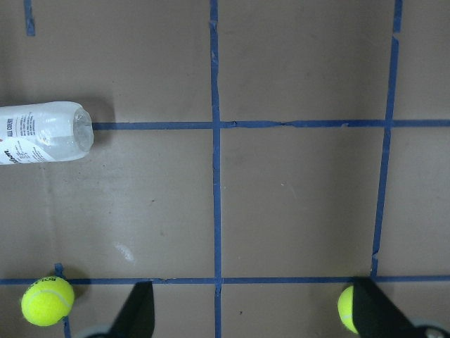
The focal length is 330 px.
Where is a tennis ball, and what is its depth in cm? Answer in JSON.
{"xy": [47, 301], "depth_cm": 45.1}
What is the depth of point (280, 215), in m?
0.479
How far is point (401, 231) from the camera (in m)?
0.482
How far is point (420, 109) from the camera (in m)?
0.445
